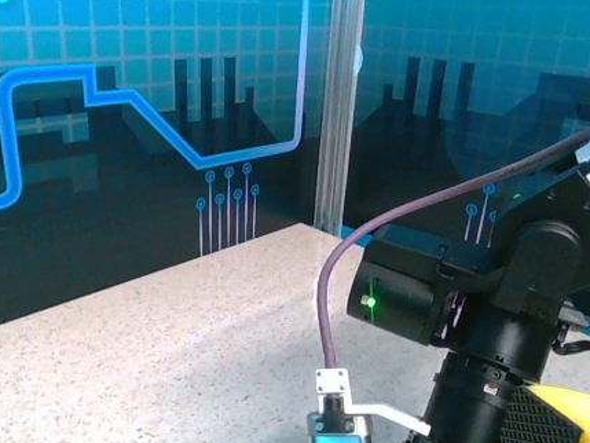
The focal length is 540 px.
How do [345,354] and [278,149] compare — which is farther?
[278,149]

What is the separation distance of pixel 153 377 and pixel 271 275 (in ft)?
0.89

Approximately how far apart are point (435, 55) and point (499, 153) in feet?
0.56

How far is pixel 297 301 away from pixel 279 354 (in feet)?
0.40

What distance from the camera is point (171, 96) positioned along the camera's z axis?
0.70 m

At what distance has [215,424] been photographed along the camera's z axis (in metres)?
0.49

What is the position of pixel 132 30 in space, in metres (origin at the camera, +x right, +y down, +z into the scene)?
(-0.199, -0.233, 0.635)

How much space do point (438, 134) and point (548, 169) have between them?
50.8 cm

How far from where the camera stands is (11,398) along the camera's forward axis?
19.38 inches

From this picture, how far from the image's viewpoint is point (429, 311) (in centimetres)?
34.9

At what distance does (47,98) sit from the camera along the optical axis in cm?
58.0

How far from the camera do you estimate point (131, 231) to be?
28.08 inches

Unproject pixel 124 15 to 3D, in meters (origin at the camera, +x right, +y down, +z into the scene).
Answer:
(-0.205, -0.248, 0.622)

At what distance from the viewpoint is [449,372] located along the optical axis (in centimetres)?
34.8

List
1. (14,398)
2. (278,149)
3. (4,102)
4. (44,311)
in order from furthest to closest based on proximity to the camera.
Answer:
(278,149), (44,311), (4,102), (14,398)

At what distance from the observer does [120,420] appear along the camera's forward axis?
482 millimetres

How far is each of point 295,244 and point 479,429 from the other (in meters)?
0.58

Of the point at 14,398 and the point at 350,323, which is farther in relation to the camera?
the point at 350,323

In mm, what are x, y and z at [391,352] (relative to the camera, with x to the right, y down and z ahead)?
(108, 149, 622)

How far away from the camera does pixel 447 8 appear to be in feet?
2.56

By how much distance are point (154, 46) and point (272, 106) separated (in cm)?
23.5

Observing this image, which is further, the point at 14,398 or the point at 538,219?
the point at 14,398

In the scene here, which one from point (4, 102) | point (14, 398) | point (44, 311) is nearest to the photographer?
point (14, 398)
